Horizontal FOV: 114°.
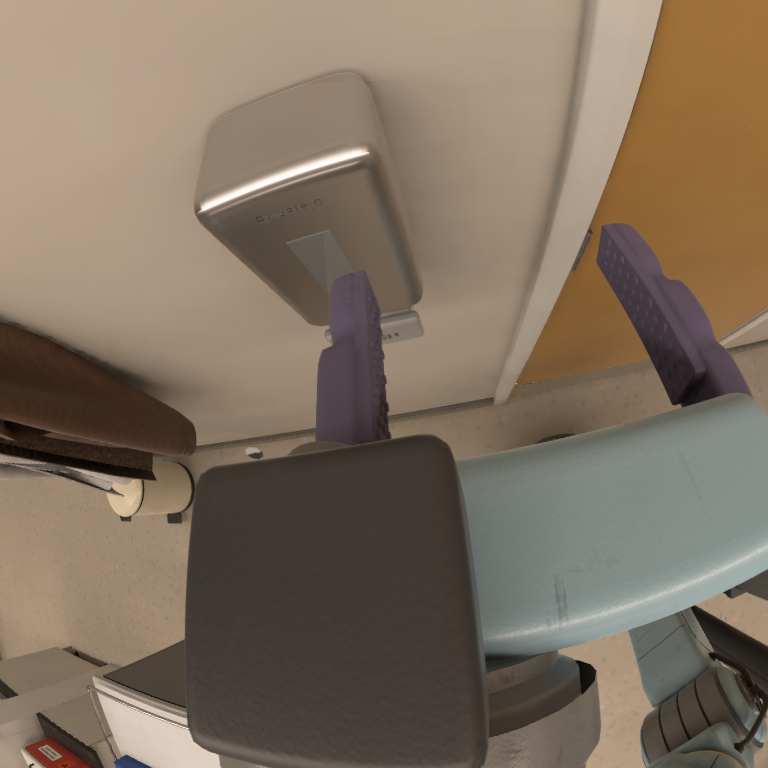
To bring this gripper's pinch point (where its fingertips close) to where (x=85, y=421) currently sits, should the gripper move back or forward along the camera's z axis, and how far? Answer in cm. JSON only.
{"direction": "forward", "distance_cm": 33.0}

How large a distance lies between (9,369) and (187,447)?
0.390 metres

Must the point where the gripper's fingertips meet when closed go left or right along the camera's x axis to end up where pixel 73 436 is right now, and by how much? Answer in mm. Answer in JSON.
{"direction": "left", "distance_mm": 490}

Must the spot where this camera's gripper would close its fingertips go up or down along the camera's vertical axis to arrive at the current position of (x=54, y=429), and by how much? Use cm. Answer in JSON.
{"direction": "down", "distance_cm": 9.2}

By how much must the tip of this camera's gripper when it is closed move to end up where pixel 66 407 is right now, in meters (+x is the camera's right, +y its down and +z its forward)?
(-0.450, 0.063, 0.304)

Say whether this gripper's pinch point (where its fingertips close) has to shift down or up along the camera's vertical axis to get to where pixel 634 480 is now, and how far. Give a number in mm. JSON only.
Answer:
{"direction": "down", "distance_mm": 44}

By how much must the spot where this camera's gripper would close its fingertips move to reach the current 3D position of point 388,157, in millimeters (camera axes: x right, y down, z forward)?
(6, -103, 84)

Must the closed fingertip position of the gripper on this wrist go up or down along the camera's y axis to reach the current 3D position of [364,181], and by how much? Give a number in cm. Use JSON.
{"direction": "up", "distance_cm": 7.0}

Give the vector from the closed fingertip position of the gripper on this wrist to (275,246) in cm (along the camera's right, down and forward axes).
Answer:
(-6.1, -5.2, 9.6)

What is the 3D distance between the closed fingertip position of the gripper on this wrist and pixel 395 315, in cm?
22.9

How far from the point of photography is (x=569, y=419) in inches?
53.29

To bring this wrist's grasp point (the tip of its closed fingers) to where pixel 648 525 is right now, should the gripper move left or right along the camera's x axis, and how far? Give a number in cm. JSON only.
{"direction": "right", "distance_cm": 4.1}

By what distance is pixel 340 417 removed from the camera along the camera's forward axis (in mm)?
83

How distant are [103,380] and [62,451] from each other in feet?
0.463

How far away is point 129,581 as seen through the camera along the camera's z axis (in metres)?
1.611

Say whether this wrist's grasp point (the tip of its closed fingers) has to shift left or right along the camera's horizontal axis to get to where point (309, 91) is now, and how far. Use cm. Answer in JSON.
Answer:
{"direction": "left", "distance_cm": 4.0}

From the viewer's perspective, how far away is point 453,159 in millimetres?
272

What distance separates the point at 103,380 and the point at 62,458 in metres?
0.155

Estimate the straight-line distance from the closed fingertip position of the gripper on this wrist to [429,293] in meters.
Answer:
0.408

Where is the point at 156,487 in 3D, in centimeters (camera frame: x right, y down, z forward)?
(-95.1, 43.3, 138.2)
